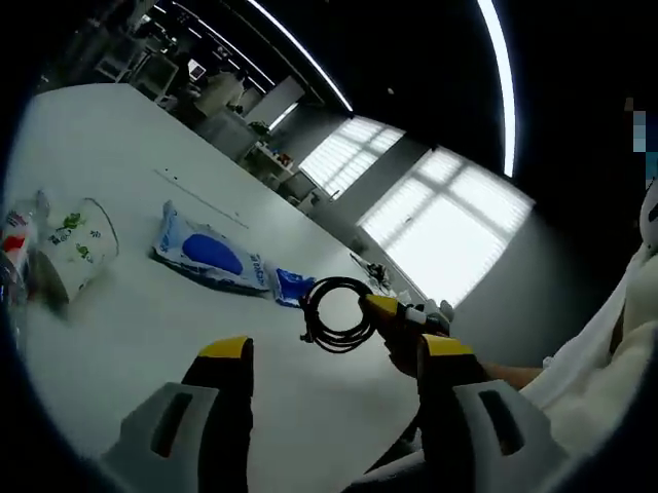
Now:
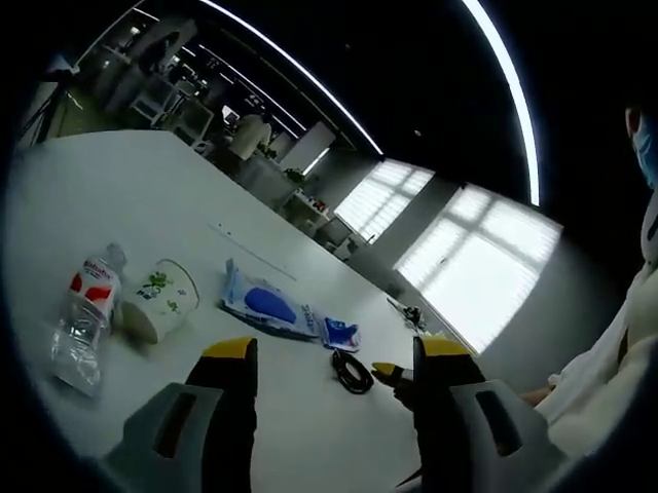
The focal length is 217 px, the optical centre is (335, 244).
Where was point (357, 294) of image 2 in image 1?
[318, 248]
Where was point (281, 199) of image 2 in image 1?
[243, 151]
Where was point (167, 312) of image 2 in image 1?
[75, 259]
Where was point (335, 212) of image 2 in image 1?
[300, 166]
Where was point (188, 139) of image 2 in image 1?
[151, 94]
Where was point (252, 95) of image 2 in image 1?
[220, 47]
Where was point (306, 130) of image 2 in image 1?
[275, 85]
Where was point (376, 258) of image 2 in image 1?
[340, 213]
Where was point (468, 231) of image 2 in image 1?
[435, 192]
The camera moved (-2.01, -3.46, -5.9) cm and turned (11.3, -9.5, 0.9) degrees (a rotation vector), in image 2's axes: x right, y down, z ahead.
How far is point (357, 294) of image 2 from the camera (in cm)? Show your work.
Match in image 1: (318, 248)
Lens distortion: small
Corrected for the turn = (318, 248) rotated by (-11.3, 9.5, -0.9) degrees = (355, 292)
Parallax in x = 355 - 357 = -2 px, too small to triangulate
Depth by eye ≈ 100.4 cm
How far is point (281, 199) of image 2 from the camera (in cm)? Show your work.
Match in image 1: (243, 151)
Lens distortion: too large to triangulate
Depth by eye ≈ 170.1 cm
